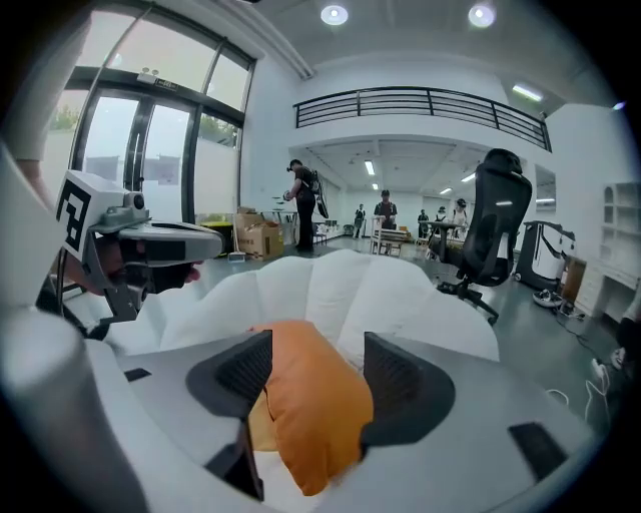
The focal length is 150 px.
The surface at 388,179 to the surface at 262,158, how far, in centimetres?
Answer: 467.5
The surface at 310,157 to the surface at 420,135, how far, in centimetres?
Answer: 287.0
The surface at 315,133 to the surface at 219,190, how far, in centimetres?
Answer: 226.2
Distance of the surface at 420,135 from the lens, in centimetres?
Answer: 195.2
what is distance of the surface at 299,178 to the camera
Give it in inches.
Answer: 87.1
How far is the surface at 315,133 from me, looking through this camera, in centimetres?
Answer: 267.1
